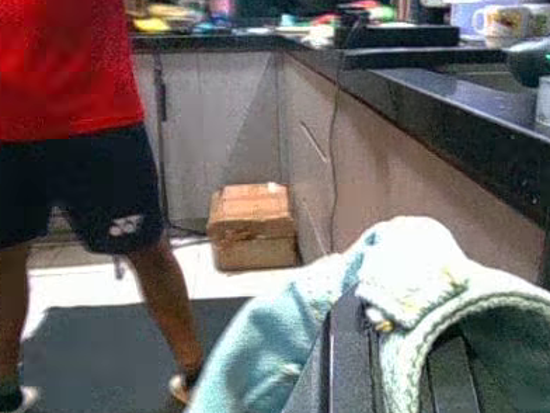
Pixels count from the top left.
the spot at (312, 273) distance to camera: 4.6 in
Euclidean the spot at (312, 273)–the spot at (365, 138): 35.7 in
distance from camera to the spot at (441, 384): 2.9 in
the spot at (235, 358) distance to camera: 4.5 in
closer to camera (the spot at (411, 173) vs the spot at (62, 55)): the spot at (411, 173)
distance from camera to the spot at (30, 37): 40.1 in
